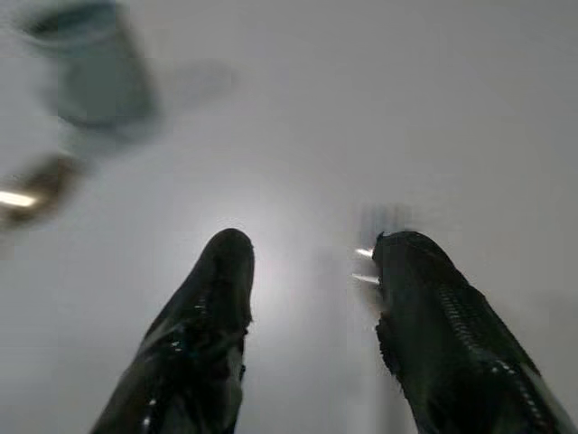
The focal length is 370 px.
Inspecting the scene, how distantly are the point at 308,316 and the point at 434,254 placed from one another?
0.398 feet

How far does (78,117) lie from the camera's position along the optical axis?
0.930 feet

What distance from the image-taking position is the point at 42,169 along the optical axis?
0.911 ft

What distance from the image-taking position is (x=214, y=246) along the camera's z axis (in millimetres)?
91

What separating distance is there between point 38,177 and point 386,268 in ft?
0.913

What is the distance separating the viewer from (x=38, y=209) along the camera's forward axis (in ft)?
0.825

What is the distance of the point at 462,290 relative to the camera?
0.070 metres

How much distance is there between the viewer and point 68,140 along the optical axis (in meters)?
0.299

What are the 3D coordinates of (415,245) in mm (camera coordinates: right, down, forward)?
(30, 7, 86)

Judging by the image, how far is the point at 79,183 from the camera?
0.268 m

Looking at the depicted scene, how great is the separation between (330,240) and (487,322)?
0.162 m

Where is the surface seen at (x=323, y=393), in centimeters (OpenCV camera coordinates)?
(1.6, 7.9, 16.2)

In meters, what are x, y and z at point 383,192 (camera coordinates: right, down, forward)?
(0.065, -0.015, 0.247)

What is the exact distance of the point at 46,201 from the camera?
0.256 meters

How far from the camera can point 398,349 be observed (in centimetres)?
7.6
